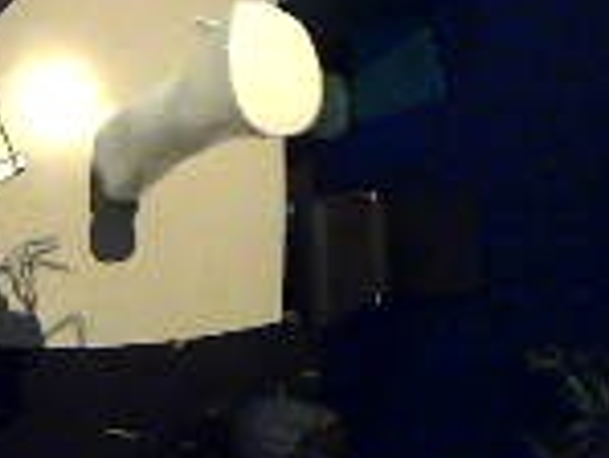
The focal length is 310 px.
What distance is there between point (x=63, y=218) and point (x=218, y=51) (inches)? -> 10.6 inches.
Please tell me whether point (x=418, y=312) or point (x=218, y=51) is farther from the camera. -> Point (x=418, y=312).
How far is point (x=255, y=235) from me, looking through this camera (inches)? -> 17.6 inches.
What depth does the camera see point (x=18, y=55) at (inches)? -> 7.5 inches.
